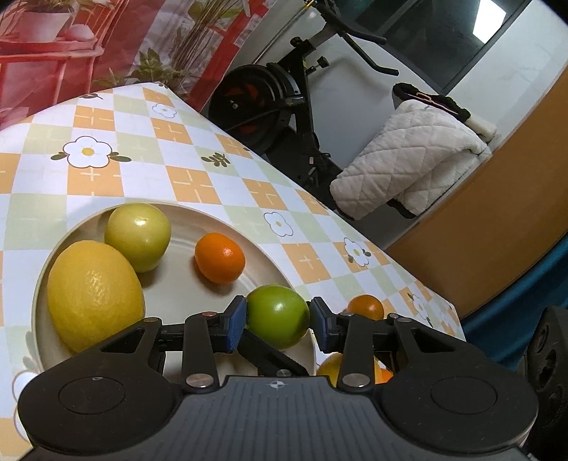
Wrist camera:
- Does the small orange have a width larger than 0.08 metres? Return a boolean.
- false
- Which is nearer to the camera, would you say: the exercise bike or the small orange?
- the small orange
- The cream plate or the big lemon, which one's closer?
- the big lemon
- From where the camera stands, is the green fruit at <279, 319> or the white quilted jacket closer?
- the green fruit
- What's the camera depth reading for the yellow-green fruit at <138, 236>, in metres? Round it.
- 0.15 metres
